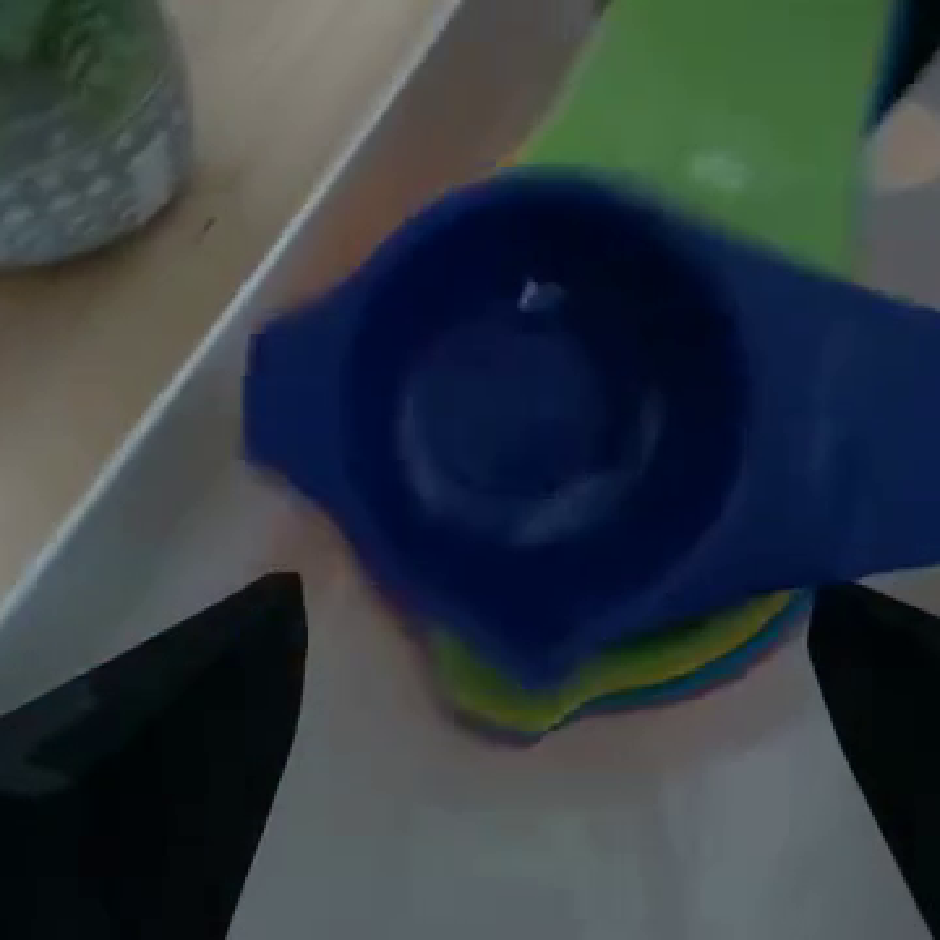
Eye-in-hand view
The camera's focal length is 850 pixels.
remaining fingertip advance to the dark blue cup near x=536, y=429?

1.5 centimetres.

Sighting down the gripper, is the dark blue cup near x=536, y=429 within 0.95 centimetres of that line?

Nope.

